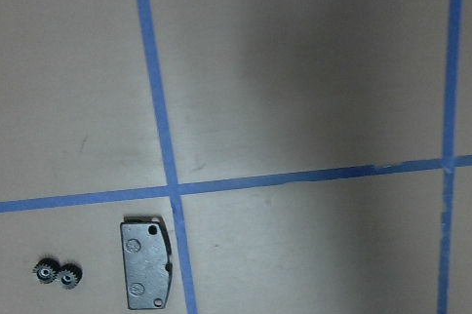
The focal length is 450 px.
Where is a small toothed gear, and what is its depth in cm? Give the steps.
Pixel: (69, 275)
Endpoints: (61, 283), (78, 266)
Apparent span = √((78 - 61)² + (283 - 266)²) = 24 px
Real span ≈ 2.2 cm
Depth = focal length · real span / apparent span = 450 · 2.2 / 24 = 41.3 cm
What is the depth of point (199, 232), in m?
0.413
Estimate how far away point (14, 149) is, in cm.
38.9
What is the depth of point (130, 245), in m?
0.407
